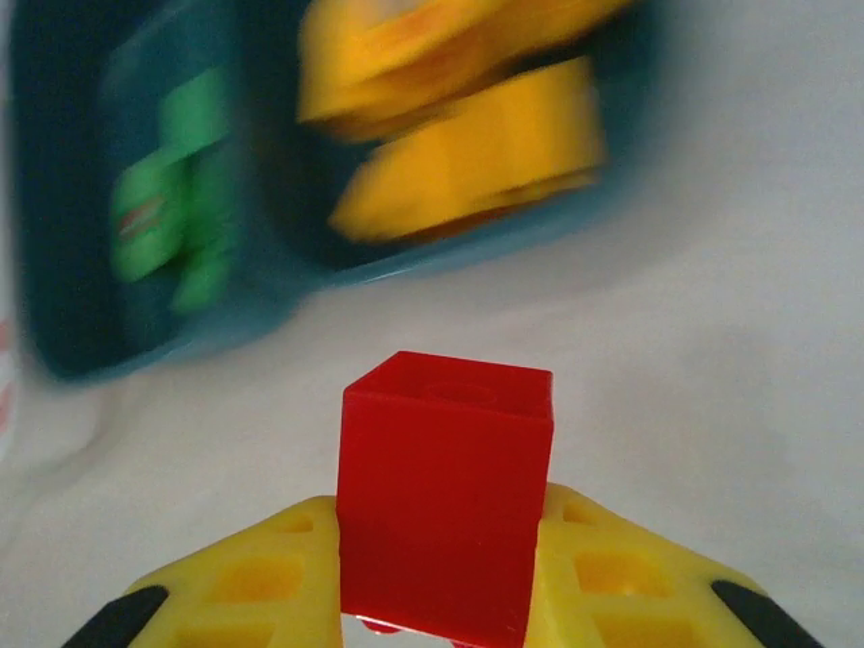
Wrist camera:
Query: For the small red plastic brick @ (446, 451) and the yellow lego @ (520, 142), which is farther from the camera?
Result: the yellow lego
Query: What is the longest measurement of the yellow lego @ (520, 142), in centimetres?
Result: 11.5 cm
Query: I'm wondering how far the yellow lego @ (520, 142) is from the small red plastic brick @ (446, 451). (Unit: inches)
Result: 5.3 in
